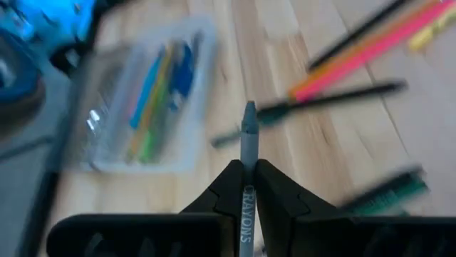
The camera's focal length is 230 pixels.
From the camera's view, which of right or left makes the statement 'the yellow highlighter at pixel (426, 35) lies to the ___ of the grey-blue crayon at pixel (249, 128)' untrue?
left
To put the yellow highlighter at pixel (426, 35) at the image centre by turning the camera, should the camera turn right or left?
right
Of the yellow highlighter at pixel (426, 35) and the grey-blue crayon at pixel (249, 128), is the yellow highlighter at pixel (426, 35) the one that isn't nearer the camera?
yes
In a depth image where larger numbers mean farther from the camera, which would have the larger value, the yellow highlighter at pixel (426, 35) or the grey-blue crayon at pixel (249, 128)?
the yellow highlighter
